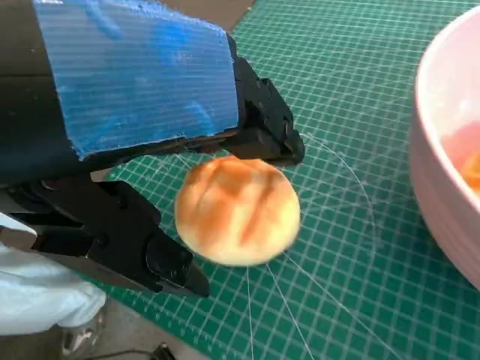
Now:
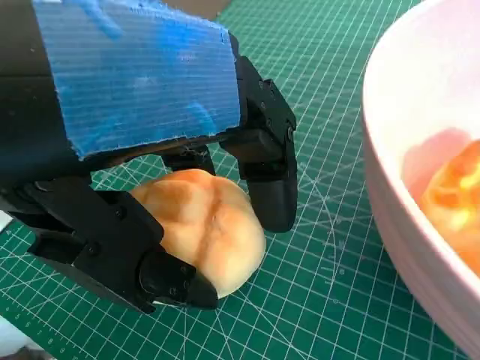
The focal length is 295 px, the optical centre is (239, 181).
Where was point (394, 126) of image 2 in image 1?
[430, 120]
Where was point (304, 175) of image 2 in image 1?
[343, 162]
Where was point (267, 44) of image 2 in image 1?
[300, 40]
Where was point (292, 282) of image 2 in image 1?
[338, 254]
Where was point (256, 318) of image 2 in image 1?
[309, 283]
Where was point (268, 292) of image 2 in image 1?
[318, 262]
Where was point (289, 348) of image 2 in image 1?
[337, 306]
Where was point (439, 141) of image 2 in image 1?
[467, 132]
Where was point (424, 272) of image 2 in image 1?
[468, 235]
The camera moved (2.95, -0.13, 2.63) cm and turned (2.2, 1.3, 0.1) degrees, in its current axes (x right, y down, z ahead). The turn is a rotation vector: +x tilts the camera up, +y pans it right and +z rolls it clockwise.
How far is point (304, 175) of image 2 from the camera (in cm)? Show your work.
Match in image 1: (343, 162)
Lens distortion: small
Corrected for the turn = (343, 162) rotated by (-2.2, -1.3, -0.1) degrees = (335, 173)
Shift in x = 335 − 304 = 31 px
Pixels from centre = 335 − 239 = 96 px
Depth = (focal length × move right − pixels from centre × move ahead) / shift = (295 × 2.95 − 96 × 2.63) / 31 = (870.25 − 252.48) / 31 = 617.77 / 31 = 19.9 cm
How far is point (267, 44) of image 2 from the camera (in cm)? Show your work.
Match in image 1: (300, 40)
Lens distortion: small
Corrected for the turn = (300, 40) rotated by (-2.2, -1.3, -0.1) degrees = (292, 54)
Shift in x = 292 − 267 = 25 px
Pixels from centre = 292 − 239 = 53 px
Depth = (focal length × move right − pixels from centre × move ahead) / shift = (295 × 2.95 − 53 × 2.63) / 25 = (870.25 − 139.39) / 25 = 730.86 / 25 = 29.2 cm
